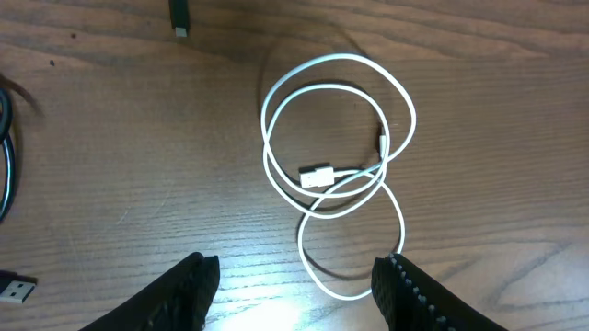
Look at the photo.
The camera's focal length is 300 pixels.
- distance gripper fingertips→the white plug at (x=317, y=178) (meters)? A rough figure will do.
= 0.14
